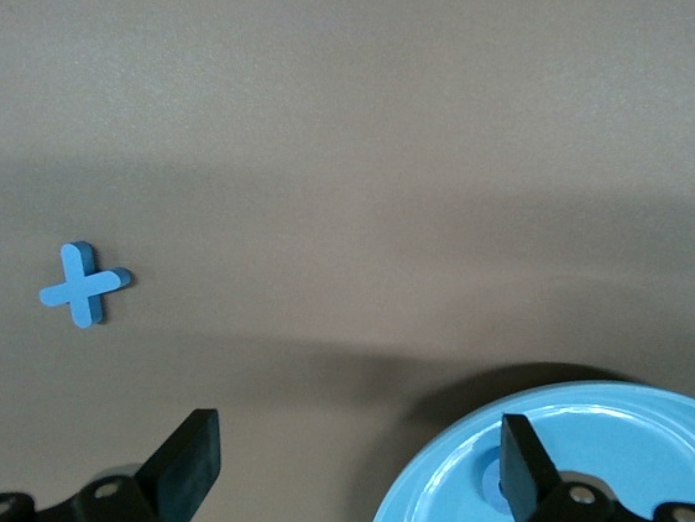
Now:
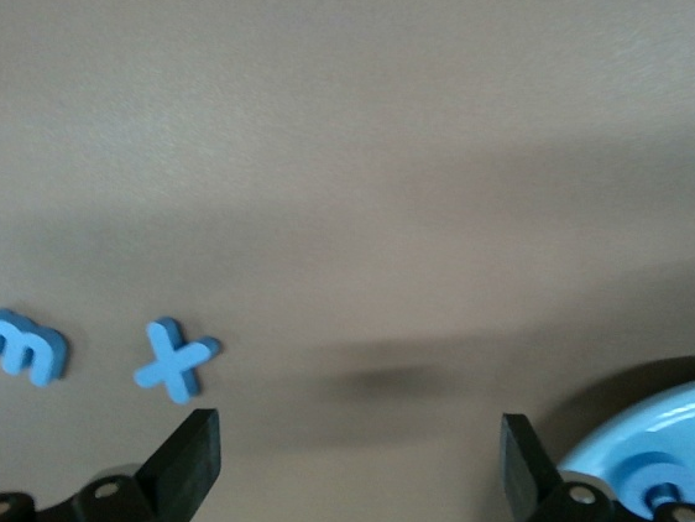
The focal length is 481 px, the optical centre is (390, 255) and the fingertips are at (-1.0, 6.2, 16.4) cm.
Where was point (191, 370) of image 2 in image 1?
[98, 297]
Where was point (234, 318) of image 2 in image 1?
[153, 256]
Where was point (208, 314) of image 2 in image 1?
[127, 247]
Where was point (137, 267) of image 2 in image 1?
[63, 187]
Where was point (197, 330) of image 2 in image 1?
[112, 260]
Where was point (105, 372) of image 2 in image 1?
[10, 286]
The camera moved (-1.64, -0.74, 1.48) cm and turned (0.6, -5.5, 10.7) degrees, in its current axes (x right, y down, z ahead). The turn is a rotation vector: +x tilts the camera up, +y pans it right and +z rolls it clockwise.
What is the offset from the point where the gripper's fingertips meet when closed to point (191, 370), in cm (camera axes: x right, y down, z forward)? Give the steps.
Same point in image 1: (98, 297)
Lens distortion: small
Without the rotation = (98, 297) rotated by (-0.6, 5.5, -10.7) degrees = (170, 347)
Disparity in y = 347 - 370 = -23 px
Pixels from centre = 347 - 255 = 92 px
Depth = (focal length × move down - pixels from centre × move ahead) / disparity = (481 × (-0.74) - 92 × 1.48) / (-23) = (-355.94 - 136.16) / (-23) = -492.1 / (-23) = 21.4 cm
Right of the camera = (x - centre x) × depth / focal length = (191 - 390) × 21.4 / 481 = -8.9 cm
Down from the camera = (y - centre y) × depth / focal length = (370 - 255) × 21.4 / 481 = 5.1 cm
From the fingertips = (right, down, depth) - fingertips = (-8.9, 5.1, 21.4) - (-1.0, 6.2, 16.4) = (-7.9, -1.1, 5.0) cm
If I closed now, would that point be between the fingertips? no
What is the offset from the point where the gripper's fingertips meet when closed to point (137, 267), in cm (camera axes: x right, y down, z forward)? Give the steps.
Same point in image 1: (63, 187)
Lens distortion: small, but the shift is too small to rely on once the turn is undone
Depth by eye ≈ 20.6 cm
Right of the camera = (x - centre x) × depth / focal length = (137 - 390) × 20.6 / 481 = -10.8 cm
Down from the camera = (y - centre y) × depth / focal length = (267 - 255) × 20.6 / 481 = 0.5 cm
From the fingertips = (right, down, depth) - fingertips = (-10.8, 0.5, 20.6) - (-1.0, 6.2, 16.4) = (-9.8, -5.7, 4.2) cm
If I closed now, would that point be between the fingertips? no
